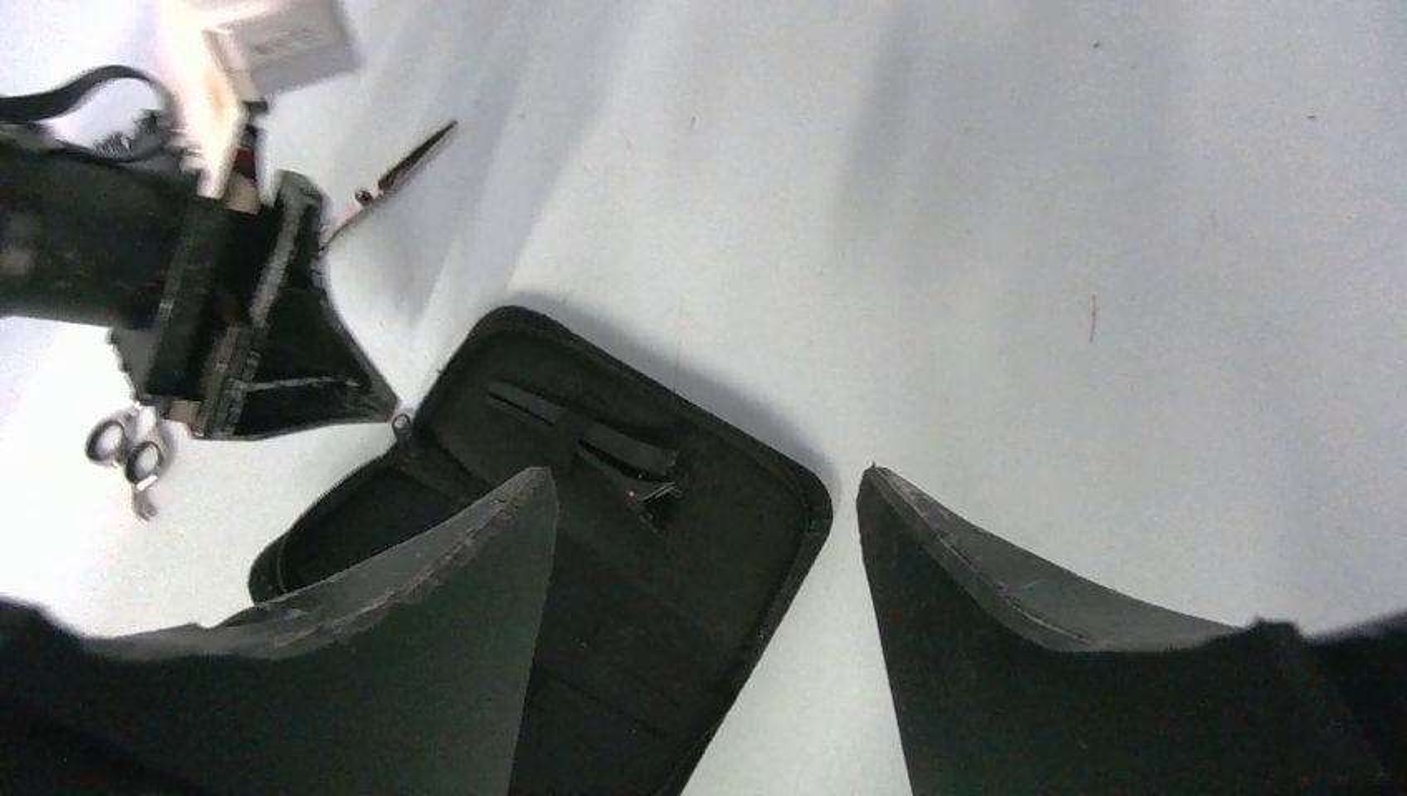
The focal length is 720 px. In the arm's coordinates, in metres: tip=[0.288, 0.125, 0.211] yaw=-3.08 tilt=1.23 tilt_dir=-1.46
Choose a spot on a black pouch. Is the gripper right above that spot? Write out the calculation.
Black pouch: pixel (696, 513)
Spot straight below the gripper: (768, 577)
Error right in the picture ≈ -0.033 m
Error up in the picture ≈ 0.030 m
Picture right, in the arm's axes = (cos(yaw), sin(yaw)) = (cos(-3.08), sin(-3.08)) = (-0.998, -0.062)
Picture up, in the arm's axes = (-sin(yaw), cos(yaw)) = (0.062, -0.998)
Move = error right × picture right + error up × picture up = -0.033 × (-0.998, -0.062) + 0.030 × (0.062, -0.998) = (0.035, -0.028) m
New position = tip + move = (0.288, 0.125) + (0.035, -0.028) = (0.323, 0.097) m
Length of the move = √(0.035² + (-0.028)²) = 0.045 m
Lined up (within 0.02 m)? 0.045 ≥ 0.02, so no
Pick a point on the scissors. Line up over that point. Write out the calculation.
Scissors: pixel (115, 448)
Spot straight below the gripper: (768, 577)
Error right in the picture ≈ -0.363 m
Error up in the picture ≈ 0.073 m
Picture right, in the arm's axes = (cos(yaw), sin(yaw)) = (cos(-3.08), sin(-3.08)) = (-0.998, -0.062)
Picture up, in the arm's axes = (-sin(yaw), cos(yaw)) = (0.062, -0.998)
Move = error right × picture right + error up × picture up = -0.363 × (-0.998, -0.062) + 0.073 × (0.062, -0.998) = (0.367, -0.050) m
New position = tip + move = (0.288, 0.125) + (0.367, -0.050) = (0.655, 0.075) m
Length of the move = √(0.367² + (-0.050)²) = 0.370 m
Lined up before the move (within 0.02 m)? 0.370 ≥ 0.02, so no
